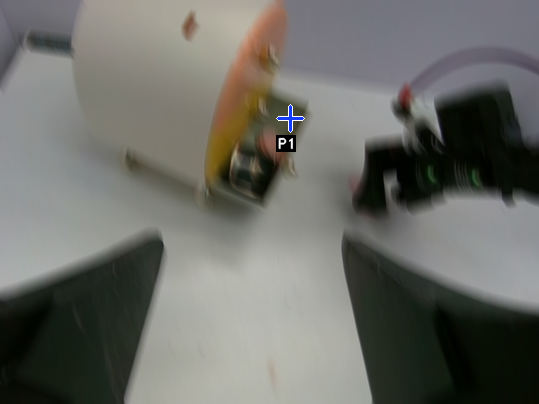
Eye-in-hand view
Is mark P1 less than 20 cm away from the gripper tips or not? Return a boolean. false
